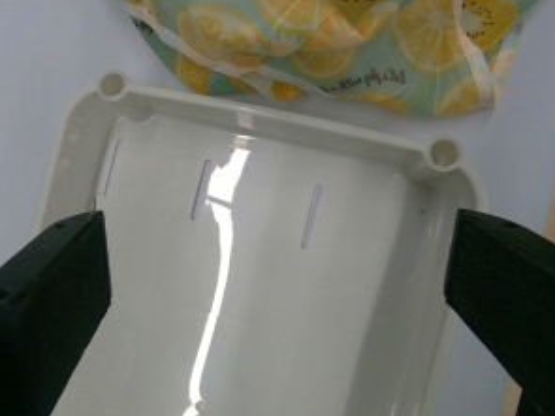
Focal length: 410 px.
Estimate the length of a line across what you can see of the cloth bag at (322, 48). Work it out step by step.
True size ~ 19.2 cm
Endpoints: (153, 48), (514, 48)
Size in the image = 514 - 153 = 361 px
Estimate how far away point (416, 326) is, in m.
0.209
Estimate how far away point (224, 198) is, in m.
0.229
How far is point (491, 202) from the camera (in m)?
0.209
